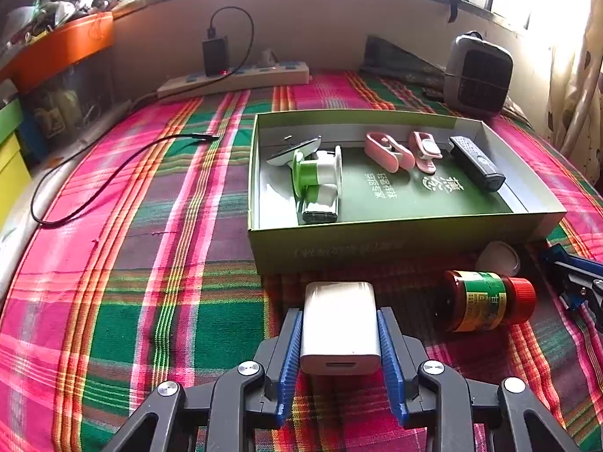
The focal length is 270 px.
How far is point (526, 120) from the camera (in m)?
0.426
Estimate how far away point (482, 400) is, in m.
0.063
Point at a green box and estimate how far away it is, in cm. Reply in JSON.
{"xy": [280, 237], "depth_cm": 12.7}
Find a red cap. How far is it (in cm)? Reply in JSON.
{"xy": [524, 304], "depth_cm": 12.0}
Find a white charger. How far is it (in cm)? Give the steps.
Position in the image: (339, 331)
Endpoints: (302, 328), (377, 328)
Size in the image = 377 - 302 = 75 px
Actual size: about 3.1 cm
Depth = focal length * actual size / size in the image = 270 * 3.1 / 75 = 11.2 cm
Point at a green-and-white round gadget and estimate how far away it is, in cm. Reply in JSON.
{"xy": [327, 168], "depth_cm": 17.1}
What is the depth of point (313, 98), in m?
0.337
